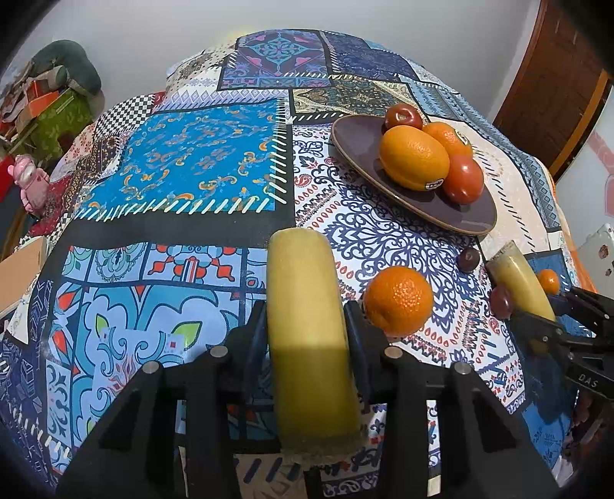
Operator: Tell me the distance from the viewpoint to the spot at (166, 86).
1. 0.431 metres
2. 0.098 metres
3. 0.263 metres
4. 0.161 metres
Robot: 1
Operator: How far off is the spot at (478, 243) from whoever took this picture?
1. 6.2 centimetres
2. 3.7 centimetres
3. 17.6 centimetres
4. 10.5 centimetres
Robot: 3
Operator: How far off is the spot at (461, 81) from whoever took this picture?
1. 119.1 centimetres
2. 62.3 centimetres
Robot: 1
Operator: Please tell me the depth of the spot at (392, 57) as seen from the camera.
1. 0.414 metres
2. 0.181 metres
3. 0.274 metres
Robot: 1
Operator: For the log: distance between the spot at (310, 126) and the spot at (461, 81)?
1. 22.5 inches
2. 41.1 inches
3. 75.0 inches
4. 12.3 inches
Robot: 3
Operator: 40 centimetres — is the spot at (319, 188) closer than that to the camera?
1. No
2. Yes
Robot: 2
